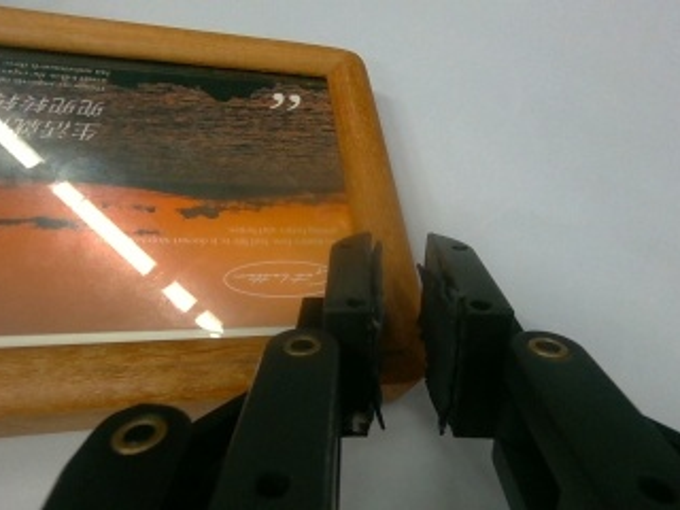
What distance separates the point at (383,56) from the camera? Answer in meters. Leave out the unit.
0.193
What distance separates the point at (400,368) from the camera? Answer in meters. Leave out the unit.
0.091
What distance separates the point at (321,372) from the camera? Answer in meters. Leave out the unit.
0.063
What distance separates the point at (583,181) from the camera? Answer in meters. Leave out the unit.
0.156
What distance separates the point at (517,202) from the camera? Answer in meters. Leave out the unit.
0.153
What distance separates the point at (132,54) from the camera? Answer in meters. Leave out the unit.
0.145
